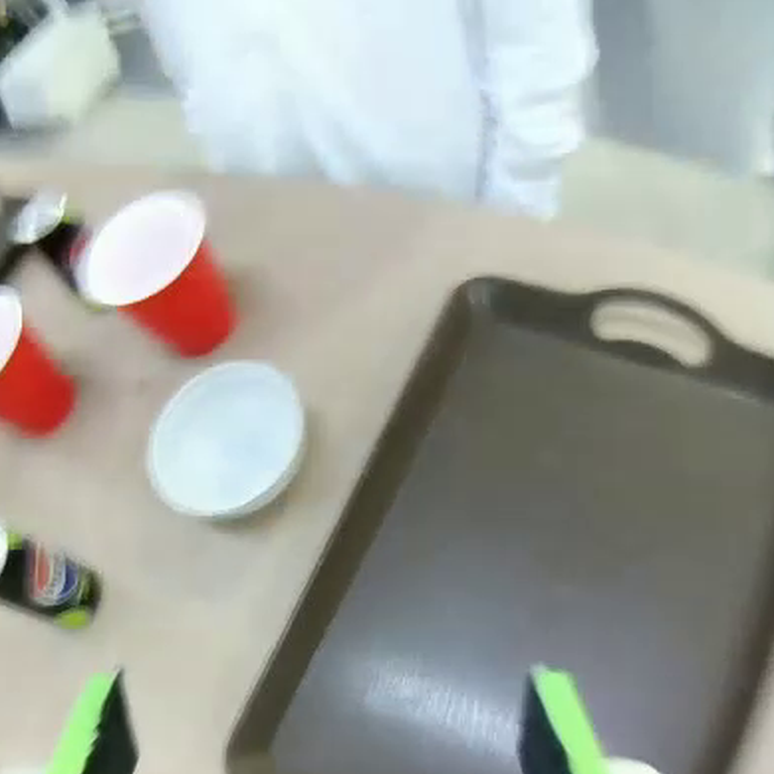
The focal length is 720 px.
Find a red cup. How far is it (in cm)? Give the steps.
Position in the image: (145, 262)
Edges: (91, 299), (215, 263)
Size in pixels = √((215 - 91)² + (299 - 263)²) = 129 px
Physical size ≈ 9.4 cm
Depth = focal length × physical size / size in pixels = 720 × 9.4 / 129 = 52.5 cm
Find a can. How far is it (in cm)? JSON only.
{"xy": [0, 564], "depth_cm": 43.0}
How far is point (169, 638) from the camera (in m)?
0.50
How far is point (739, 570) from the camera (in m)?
0.39
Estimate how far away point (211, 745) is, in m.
0.46
